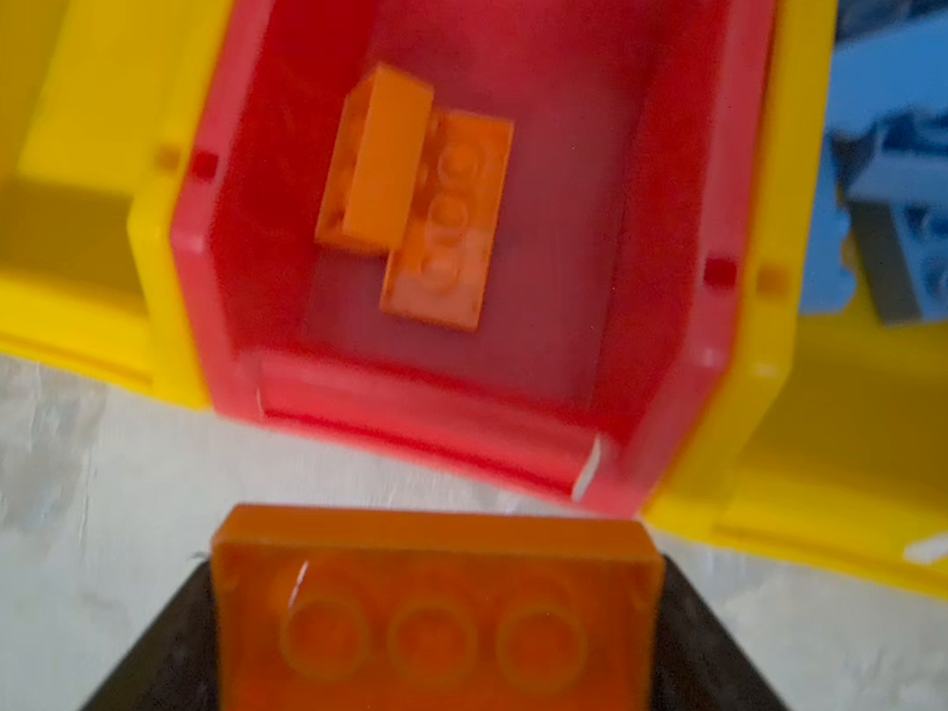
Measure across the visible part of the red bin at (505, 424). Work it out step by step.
Physical size ≈ 11.9 cm
Edge pixels: (216, 68), (757, 137)
Size in the image = √((757 − 216)² + (137 − 68)²) = 545 px
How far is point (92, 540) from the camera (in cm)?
20.1
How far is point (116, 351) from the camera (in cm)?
17.2
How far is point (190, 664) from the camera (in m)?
0.079
